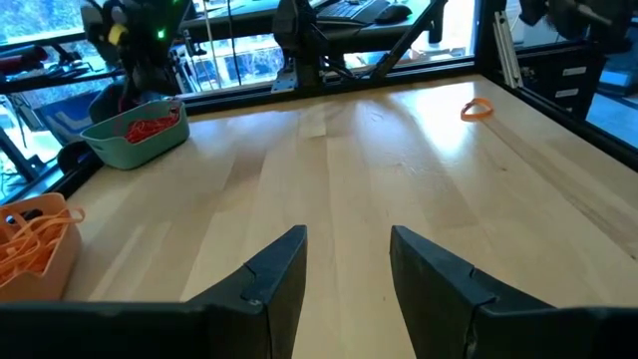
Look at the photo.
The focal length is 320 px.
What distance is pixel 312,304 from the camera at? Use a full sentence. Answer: The camera sees pixel 312,304 at a depth of 255 mm.
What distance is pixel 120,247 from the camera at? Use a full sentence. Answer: The camera sees pixel 120,247 at a depth of 346 mm.
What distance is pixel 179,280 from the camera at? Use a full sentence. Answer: The camera sees pixel 179,280 at a depth of 296 mm.
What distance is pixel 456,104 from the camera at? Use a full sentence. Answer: The camera sees pixel 456,104 at a depth of 535 mm.
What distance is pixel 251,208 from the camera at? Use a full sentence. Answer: The camera sees pixel 251,208 at a depth of 372 mm.
